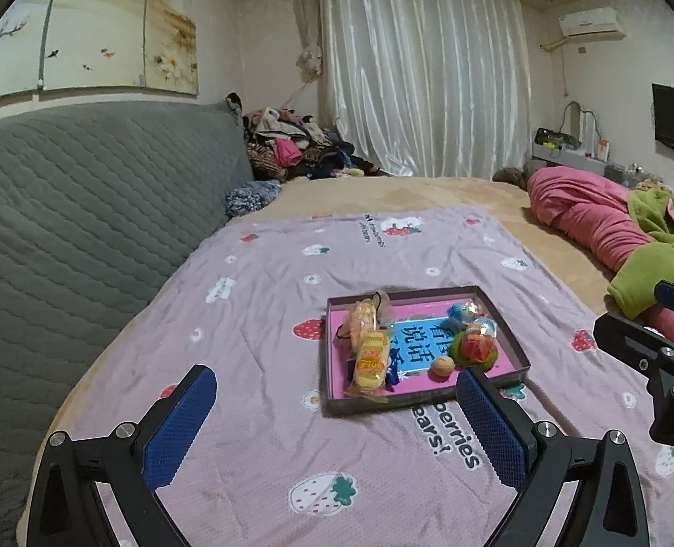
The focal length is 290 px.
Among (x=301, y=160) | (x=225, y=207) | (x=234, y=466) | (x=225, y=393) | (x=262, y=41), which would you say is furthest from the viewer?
(x=262, y=41)

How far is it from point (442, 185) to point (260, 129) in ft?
4.20

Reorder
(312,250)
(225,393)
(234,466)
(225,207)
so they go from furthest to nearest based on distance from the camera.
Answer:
(225,207), (312,250), (225,393), (234,466)

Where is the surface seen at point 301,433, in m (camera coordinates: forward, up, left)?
(0.324, -0.202, 0.045)

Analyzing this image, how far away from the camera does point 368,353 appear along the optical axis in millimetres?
357

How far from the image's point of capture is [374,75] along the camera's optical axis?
2100 millimetres

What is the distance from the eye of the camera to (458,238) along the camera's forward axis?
0.77 metres

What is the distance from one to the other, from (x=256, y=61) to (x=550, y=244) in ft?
9.06

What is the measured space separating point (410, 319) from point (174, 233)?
0.76 metres

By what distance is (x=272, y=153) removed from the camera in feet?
5.57

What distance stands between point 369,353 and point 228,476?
238 millimetres

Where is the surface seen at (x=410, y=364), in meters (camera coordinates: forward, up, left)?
(0.415, -0.138, -0.112)

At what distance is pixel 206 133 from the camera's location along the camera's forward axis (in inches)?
44.70

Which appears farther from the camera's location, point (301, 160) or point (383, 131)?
point (383, 131)

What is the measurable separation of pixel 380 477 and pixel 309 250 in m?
0.59

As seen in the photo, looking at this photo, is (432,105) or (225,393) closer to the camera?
(225,393)

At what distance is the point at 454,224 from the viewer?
0.87 meters

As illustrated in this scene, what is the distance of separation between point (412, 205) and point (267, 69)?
85.48 inches

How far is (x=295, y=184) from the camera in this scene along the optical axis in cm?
164.2

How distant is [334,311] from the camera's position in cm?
53.6

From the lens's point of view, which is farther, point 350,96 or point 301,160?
point 350,96

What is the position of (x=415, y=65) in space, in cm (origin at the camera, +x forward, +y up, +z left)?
(205.7, 190.4, -70.6)

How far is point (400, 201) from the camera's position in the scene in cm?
116.2
